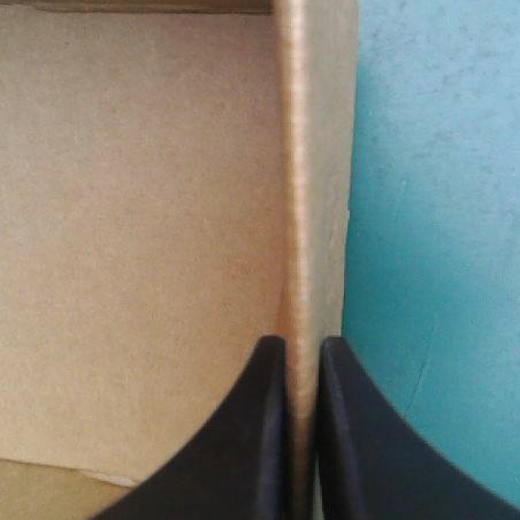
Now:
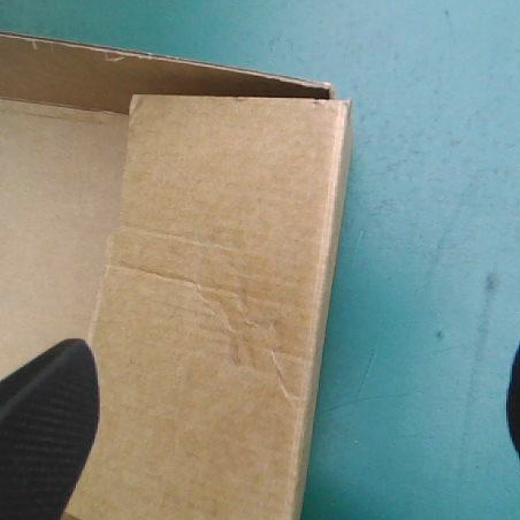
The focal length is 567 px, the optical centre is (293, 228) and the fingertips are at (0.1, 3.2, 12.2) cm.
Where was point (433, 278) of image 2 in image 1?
[516, 250]
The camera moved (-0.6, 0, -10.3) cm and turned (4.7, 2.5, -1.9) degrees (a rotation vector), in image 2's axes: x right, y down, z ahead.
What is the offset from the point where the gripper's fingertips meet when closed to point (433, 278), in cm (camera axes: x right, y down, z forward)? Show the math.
Same point in image 1: (516, 250)
Lens distortion: small
Without the rotation = (516, 250) rotated by (-4.7, -2.5, 1.9) degrees = (488, 303)
Disparity in x = 488 − 433 = 55 px
Pixels from centre = 488 − 293 = 195 px
Depth = (focal length × move right − pixels from centre × move ahead) / disparity = (567 × (-0.6) − 195 × (-10.3)) / 55 = (-340.2 − (-2008.5)) / 55 = 1668.3 / 55 = 30.3 cm
Right of the camera = (x − centre x) × depth / focal length = (433 − 293) × 30.3 / 567 = 7.5 cm
Down from the camera = (y − centre y) × depth / focal length = (278 − 228) × 30.3 / 567 = 2.7 cm
From the fingertips = (right, down, depth) − fingertips = (7.5, 2.7, 30.3) − (0.1, 3.2, 12.2) = (7.4, -0.5, 18.1) cm
Is that point where the fingertips would close? no
